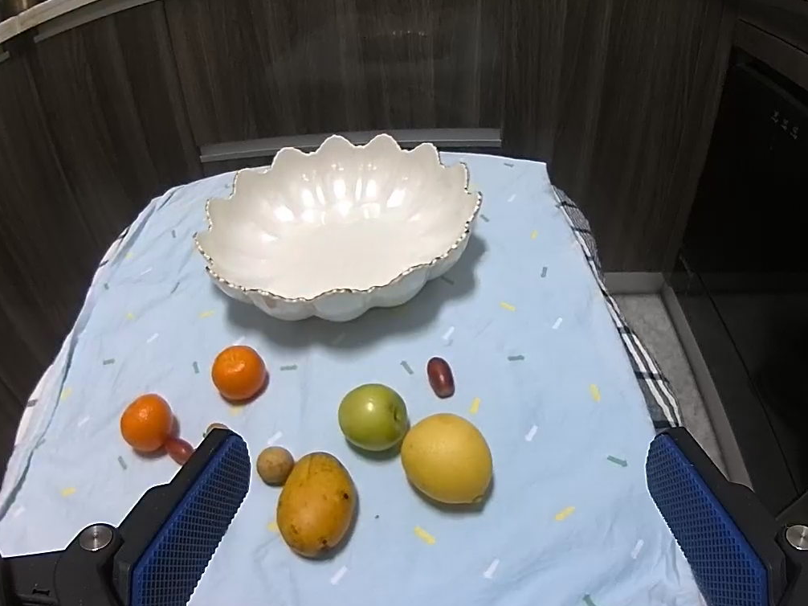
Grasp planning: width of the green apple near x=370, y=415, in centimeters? About 4.6 cm
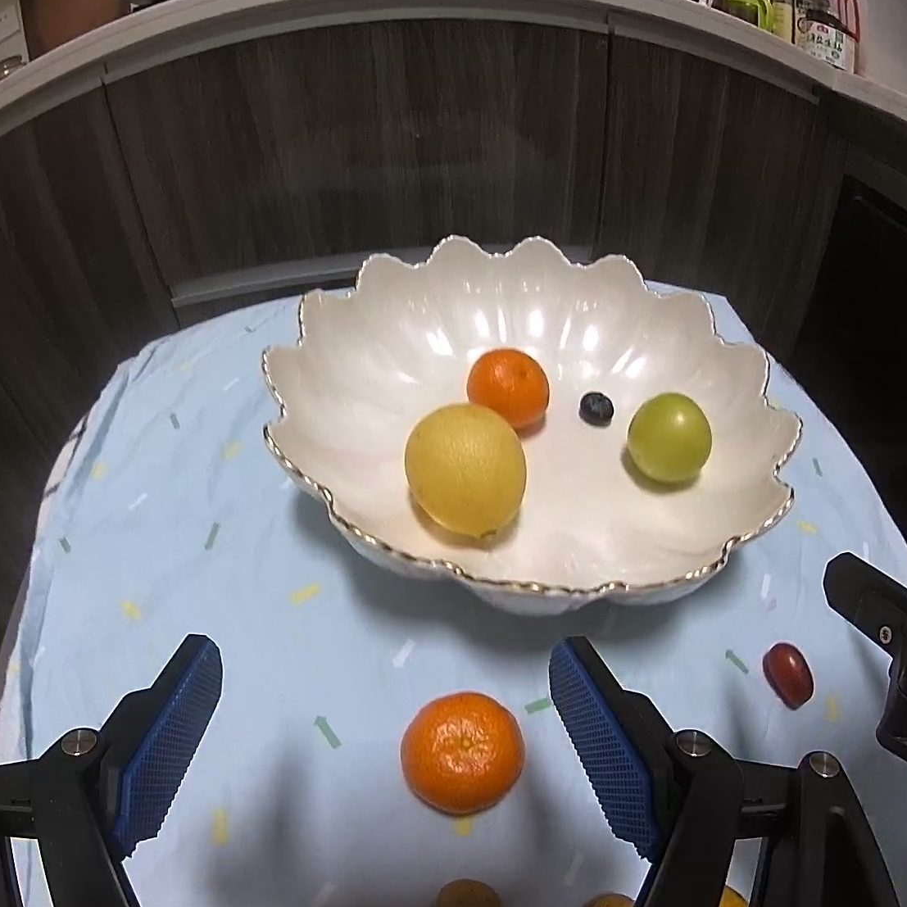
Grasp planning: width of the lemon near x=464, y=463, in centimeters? About 5.2 cm
